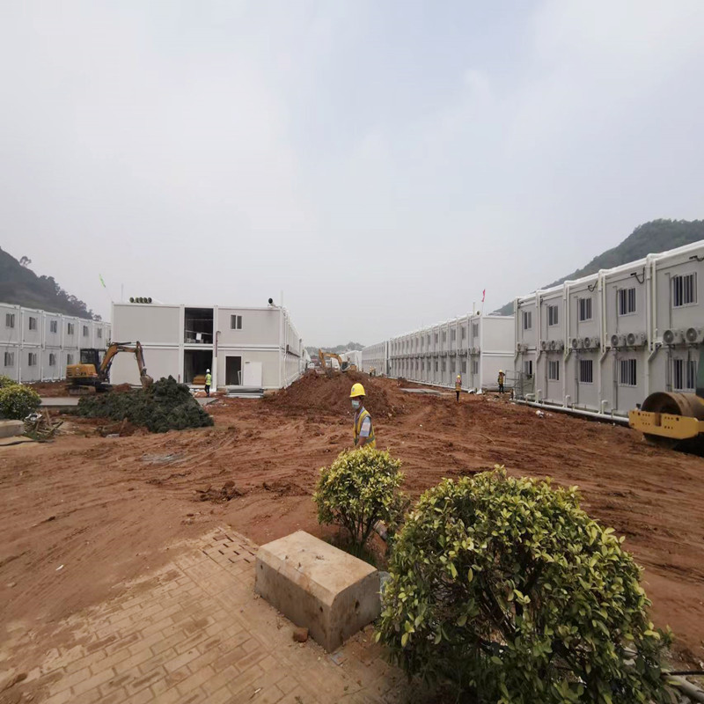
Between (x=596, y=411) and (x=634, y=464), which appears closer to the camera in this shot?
(x=634, y=464)

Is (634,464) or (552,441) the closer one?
(634,464)

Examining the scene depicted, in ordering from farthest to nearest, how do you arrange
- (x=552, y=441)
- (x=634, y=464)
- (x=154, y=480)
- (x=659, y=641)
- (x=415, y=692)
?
(x=552, y=441), (x=634, y=464), (x=154, y=480), (x=415, y=692), (x=659, y=641)

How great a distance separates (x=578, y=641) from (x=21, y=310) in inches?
1706

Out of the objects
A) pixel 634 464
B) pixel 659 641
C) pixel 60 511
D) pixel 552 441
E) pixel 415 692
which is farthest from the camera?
pixel 552 441

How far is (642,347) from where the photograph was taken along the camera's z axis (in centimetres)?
1480

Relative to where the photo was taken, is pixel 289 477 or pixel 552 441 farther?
pixel 552 441

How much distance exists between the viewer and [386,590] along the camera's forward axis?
7.93ft

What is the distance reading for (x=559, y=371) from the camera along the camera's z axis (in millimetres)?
20312

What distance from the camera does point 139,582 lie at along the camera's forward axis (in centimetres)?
387

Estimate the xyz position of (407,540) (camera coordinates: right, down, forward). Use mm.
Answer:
(377, 1295, 2543)

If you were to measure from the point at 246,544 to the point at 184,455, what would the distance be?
5.98 meters

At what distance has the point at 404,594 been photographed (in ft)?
7.39

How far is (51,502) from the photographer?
6.21 metres

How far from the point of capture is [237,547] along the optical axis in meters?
4.58

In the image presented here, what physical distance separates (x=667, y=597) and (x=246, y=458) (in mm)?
8240

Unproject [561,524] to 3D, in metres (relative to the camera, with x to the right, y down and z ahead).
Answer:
(1.27, 1.04, 2.24)

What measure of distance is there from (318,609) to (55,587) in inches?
117

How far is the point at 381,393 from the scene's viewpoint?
1997cm

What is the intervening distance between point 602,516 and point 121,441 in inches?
480

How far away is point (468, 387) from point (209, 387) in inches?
857

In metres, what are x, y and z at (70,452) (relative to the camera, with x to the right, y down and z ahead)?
(-7.24, 2.60, 9.55)

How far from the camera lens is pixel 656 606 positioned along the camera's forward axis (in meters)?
3.70
